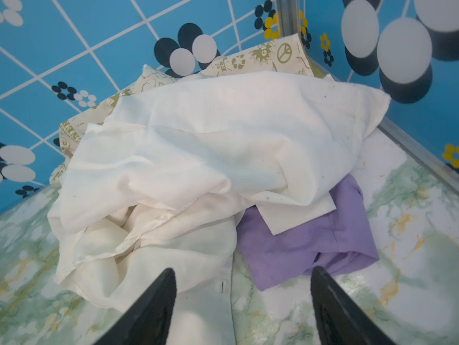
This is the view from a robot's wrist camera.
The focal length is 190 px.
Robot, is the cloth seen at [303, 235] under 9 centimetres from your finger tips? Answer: no
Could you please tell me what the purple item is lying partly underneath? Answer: The purple item is lying partly underneath white fabric.
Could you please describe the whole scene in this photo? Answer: A pile of crumpled fabric, mostly white with some purple and a patterned piece, rests on a marbled green and white surface. Behind it are blue walls or panels decorated with lines, dots and flowers. Two dark gripper fingers reach in from the bottom edge.
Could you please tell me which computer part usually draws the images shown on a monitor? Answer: The graphics processor (GPU)
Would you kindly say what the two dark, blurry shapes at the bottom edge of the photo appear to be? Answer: The gripper's fingers
